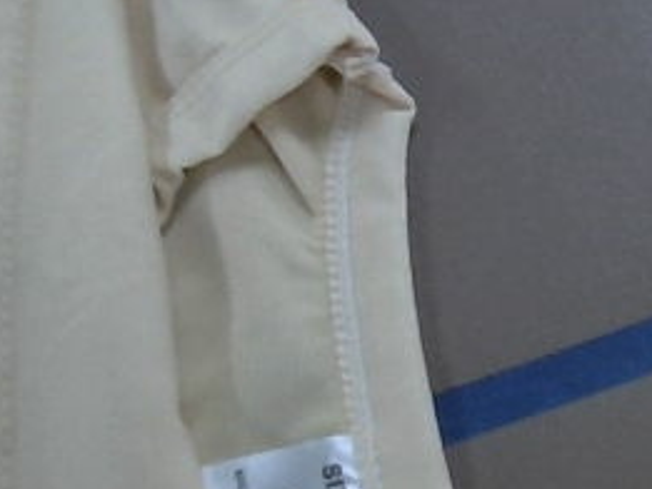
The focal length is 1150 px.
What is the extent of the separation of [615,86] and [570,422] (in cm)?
7.0

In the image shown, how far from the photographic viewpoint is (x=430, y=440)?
0.197 metres

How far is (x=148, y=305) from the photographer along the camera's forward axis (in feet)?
0.695

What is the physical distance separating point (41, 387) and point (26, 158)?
46 millimetres

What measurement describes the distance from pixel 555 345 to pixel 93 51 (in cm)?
10.7

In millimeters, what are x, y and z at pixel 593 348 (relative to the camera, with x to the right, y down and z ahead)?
(48, 18, 202)

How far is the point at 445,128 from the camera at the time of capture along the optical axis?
0.230 metres

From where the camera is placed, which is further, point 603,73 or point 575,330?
point 603,73

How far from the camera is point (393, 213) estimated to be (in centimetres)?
22.1

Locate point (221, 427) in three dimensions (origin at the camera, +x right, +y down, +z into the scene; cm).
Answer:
(-1.8, 3.3, 20.8)

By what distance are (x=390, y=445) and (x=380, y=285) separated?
31 mm

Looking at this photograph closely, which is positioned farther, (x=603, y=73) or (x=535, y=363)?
(x=603, y=73)

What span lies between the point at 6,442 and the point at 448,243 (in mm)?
85

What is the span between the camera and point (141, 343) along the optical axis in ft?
0.684

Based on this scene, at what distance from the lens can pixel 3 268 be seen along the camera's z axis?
0.219 metres

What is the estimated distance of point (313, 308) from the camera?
21.5 cm

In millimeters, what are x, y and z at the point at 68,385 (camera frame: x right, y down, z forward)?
(-44, 25, 207)

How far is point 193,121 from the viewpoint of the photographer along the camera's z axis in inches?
9.38

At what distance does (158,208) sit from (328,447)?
0.200 ft

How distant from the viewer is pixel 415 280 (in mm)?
217
